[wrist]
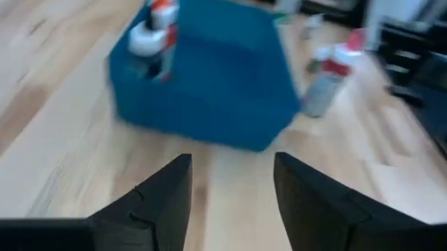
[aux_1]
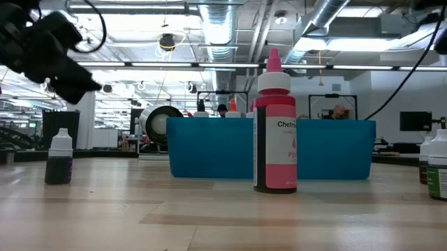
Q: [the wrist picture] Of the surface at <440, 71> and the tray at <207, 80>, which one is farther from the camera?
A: The surface at <440, 71>
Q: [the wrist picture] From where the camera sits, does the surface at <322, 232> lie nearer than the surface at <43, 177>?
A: Yes
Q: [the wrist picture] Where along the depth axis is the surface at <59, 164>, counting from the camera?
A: 23.5 centimeters
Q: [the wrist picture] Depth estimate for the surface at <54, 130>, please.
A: 25.9 centimeters
